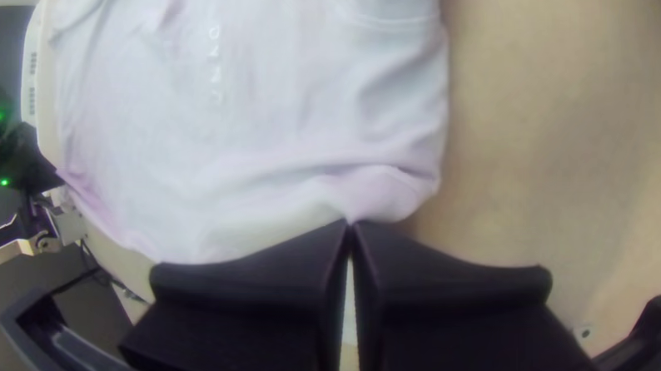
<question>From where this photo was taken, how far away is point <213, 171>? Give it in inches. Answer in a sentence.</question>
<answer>Point <213, 171> has a depth from the camera of 8.1 in.</answer>
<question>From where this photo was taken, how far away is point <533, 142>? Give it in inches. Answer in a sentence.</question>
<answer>Point <533, 142> has a depth from the camera of 5.0 in.</answer>
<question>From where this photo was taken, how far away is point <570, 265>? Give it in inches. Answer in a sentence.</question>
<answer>Point <570, 265> has a depth from the camera of 5.3 in.</answer>
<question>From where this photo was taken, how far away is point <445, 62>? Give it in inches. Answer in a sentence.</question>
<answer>Point <445, 62> has a depth from the camera of 5.2 in.</answer>
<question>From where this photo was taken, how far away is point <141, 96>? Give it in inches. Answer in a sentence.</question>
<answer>Point <141, 96> has a depth from the camera of 8.6 in.</answer>
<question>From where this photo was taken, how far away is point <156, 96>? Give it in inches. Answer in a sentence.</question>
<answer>Point <156, 96> has a depth from the camera of 8.3 in.</answer>
